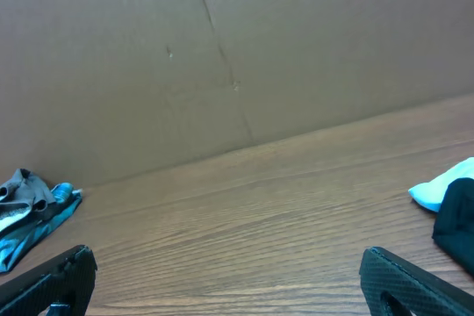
how much left or right till im lined up with the black cloth near (472, 224)
In millimetres, please.
Right by 233 mm.
Would the gripper still be short of the black cloth near (472, 224) after advancing 300 mm in the direction it points? True or false?
False.
